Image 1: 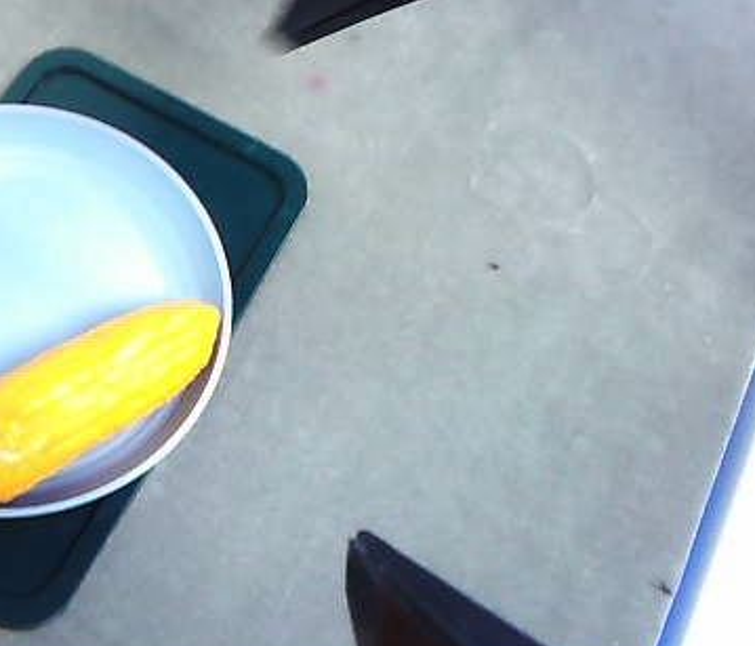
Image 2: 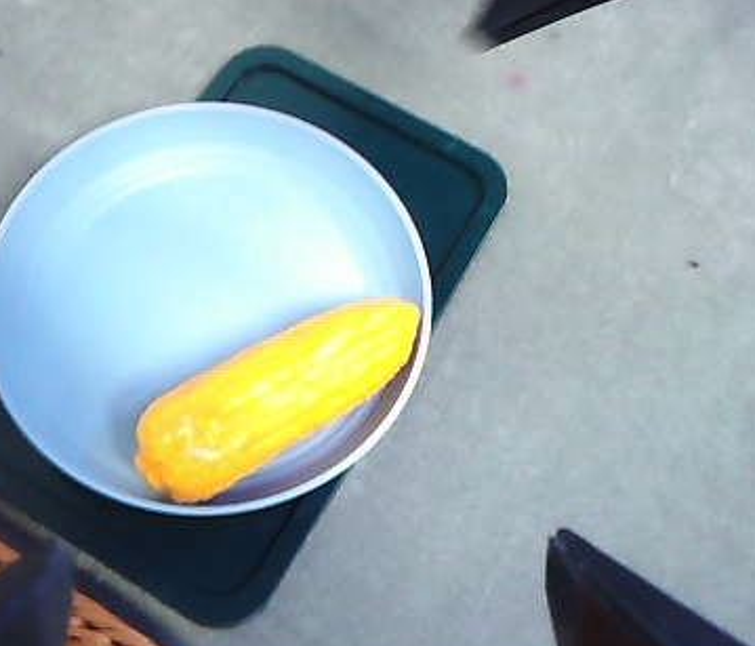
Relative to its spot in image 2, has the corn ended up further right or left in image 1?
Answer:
left
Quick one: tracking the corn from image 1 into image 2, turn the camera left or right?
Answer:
right
